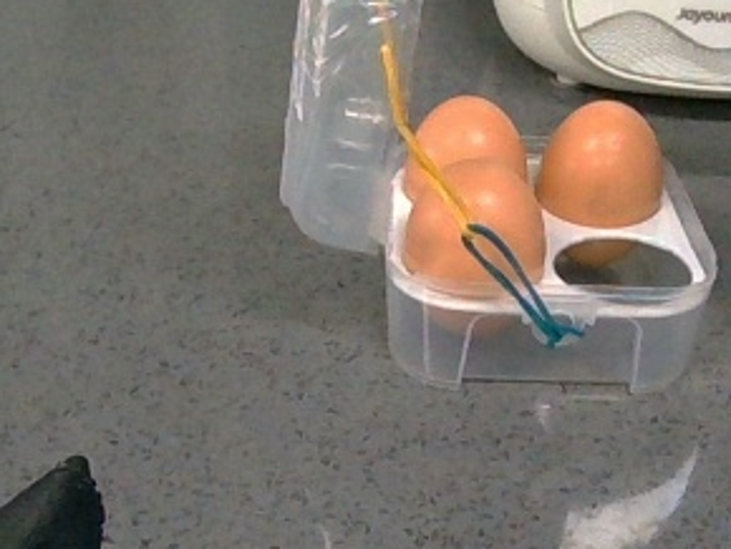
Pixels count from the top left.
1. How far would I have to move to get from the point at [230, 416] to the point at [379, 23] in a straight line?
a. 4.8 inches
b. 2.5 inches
a. 4.8 inches
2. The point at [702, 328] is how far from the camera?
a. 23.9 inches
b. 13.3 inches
b. 13.3 inches
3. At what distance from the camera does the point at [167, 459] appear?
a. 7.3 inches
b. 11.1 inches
b. 11.1 inches
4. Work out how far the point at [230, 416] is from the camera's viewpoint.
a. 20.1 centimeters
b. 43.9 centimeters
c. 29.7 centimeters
c. 29.7 centimeters
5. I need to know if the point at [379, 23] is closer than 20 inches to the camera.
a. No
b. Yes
b. Yes
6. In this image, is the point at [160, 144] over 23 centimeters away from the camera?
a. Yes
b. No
a. Yes
